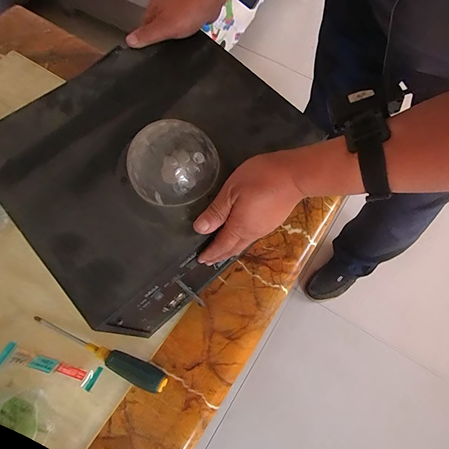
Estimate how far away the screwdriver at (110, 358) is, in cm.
45.5
